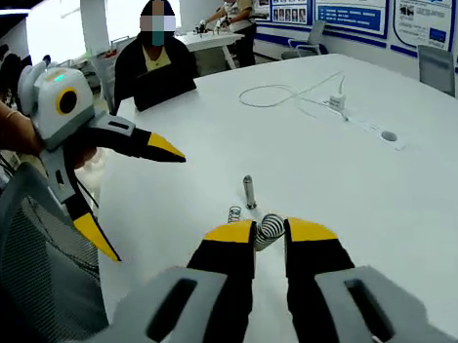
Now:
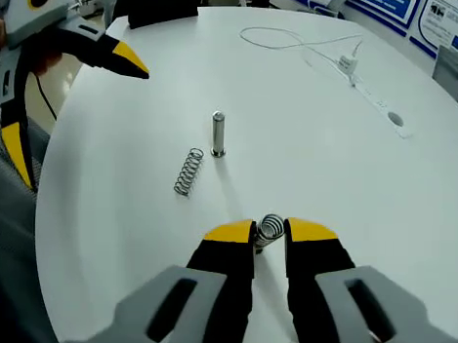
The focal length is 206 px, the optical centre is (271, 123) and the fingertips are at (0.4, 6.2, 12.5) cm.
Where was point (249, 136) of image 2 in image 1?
[273, 188]
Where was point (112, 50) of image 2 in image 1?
[147, 142]
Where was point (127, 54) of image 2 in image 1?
[162, 144]
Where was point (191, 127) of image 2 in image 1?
[226, 190]
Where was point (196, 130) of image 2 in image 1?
[230, 192]
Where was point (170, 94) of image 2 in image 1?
[200, 167]
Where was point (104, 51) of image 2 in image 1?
[138, 143]
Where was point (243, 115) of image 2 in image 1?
[265, 174]
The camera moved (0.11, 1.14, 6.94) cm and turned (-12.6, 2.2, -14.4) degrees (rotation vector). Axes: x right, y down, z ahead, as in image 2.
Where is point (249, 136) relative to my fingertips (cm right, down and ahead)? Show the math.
In image 1: (273, 188)
Lens distortion: small
Without the rotation = (273, 188) rotated by (12.6, -2.2, 14.4) degrees = (255, 139)
Parallax in x = 255 - 249 = 6 px, too small to triangulate
Depth by eye: about 25.6 cm
Right of the camera = (x - centre x) * depth / focal length = (249 - 271) * 25.6 / 206 = -2.7 cm
Down from the camera = (y - centre y) * depth / focal length = (136 - 123) * 25.6 / 206 = 1.6 cm
From the fingertips = (right, down, depth) - fingertips = (-2.7, 1.6, 25.6) - (0.4, 6.2, 12.5) = (-3.1, -4.6, 13.1) cm
If I closed now, would that point be between the fingertips? no
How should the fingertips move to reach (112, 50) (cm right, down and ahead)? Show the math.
In image 1: (147, 142)
Lens distortion: too large to triangulate
Depth by eye: about 14.3 cm
Right of the camera: about -15.0 cm
Down from the camera: about -6.9 cm
From the fingertips = (right, down, depth) - fingertips = (-15.0, -6.9, 14.3) - (0.4, 6.2, 12.5) = (-15.4, -13.1, 1.8) cm
If I closed now, would that point be between the fingertips? no
